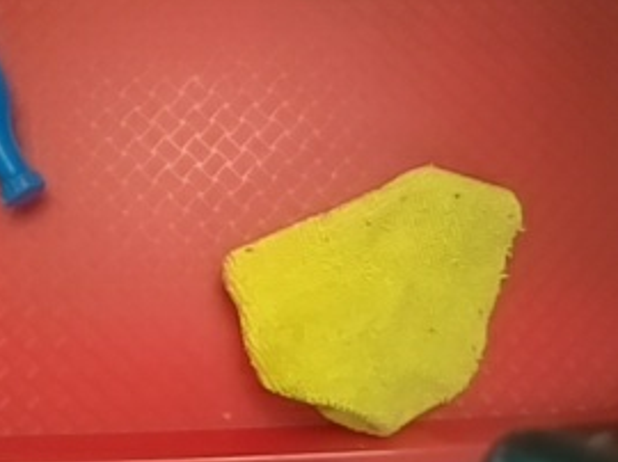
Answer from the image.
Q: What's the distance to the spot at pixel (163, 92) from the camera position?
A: Its depth is about 33.1cm.
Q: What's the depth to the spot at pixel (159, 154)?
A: Around 32.7cm.
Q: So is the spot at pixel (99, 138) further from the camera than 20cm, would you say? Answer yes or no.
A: Yes
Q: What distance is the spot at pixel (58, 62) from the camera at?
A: The spot at pixel (58, 62) sits about 32.6cm away.
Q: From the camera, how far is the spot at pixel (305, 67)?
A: Close to 34.3cm.
